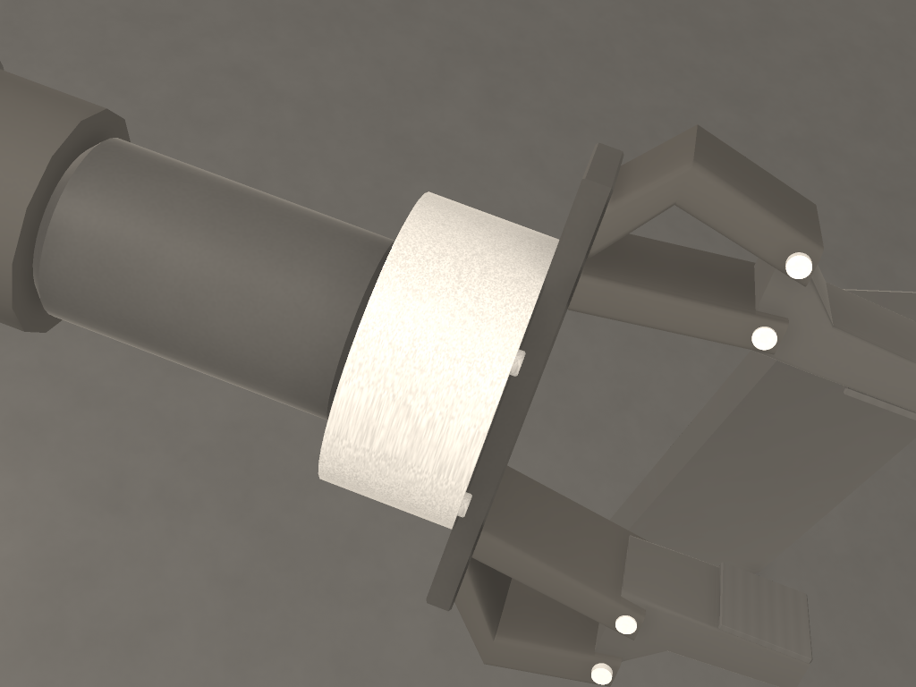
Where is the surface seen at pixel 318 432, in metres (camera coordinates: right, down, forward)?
(-0.174, 0.111, 1.490)

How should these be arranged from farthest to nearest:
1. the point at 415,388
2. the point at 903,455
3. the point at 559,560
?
the point at 903,455 → the point at 559,560 → the point at 415,388

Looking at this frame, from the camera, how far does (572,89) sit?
1962mm

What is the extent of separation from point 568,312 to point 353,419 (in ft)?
4.881

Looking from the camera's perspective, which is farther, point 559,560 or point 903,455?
point 903,455

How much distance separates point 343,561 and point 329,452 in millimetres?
1203

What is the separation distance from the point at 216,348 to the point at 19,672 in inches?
44.83

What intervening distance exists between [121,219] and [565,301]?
0.289 ft

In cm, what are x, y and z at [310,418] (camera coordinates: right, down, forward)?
(-18.4, 9.3, 149.9)

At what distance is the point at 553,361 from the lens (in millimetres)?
1645

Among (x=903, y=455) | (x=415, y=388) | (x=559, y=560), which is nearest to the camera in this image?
(x=415, y=388)

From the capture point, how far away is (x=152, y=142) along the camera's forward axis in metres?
1.676

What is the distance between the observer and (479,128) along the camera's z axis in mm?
1857

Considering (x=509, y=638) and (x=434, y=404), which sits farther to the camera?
(x=509, y=638)

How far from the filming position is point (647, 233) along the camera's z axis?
1.825 m

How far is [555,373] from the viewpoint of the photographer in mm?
1635

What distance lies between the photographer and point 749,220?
21.1 centimetres

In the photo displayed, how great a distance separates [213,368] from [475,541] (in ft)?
0.215

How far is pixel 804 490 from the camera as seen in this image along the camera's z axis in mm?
1327

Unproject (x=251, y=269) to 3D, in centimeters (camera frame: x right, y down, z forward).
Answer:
(-4.0, -1.4, 23.3)

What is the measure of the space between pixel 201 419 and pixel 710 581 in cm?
125.0

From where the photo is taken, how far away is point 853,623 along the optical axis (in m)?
1.537

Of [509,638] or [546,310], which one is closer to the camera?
[546,310]
